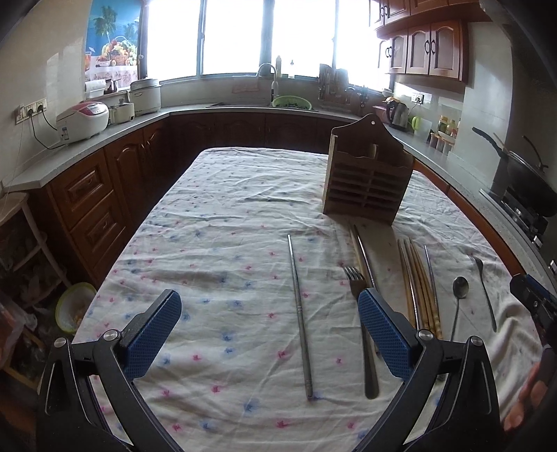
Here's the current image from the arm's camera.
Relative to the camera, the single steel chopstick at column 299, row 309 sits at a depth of 22 centimetres.
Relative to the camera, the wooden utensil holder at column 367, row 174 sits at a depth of 32 centimetres.
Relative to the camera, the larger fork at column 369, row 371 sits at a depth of 16 centimetres.
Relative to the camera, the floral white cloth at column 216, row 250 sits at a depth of 28 centimetres.
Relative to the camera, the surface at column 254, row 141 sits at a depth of 142 centimetres.
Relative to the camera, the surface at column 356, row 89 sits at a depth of 143 centimetres.
